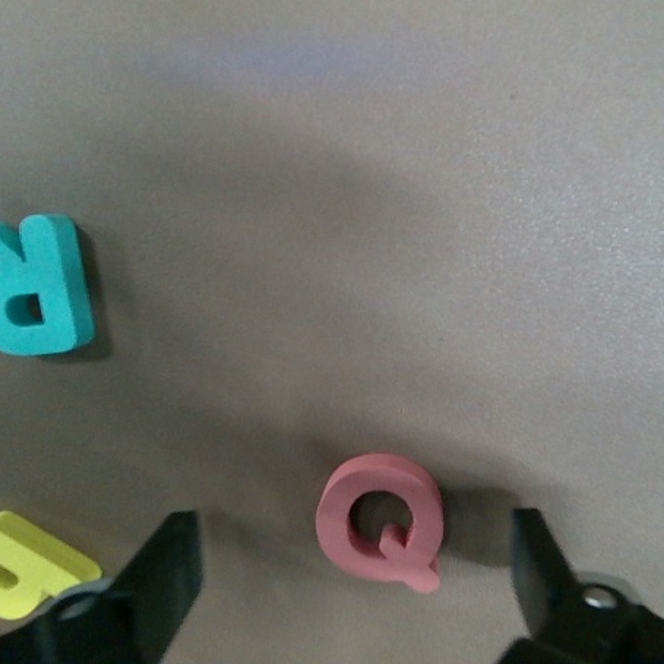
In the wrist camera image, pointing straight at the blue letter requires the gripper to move up.
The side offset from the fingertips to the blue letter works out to 7.7 centimetres to the left.
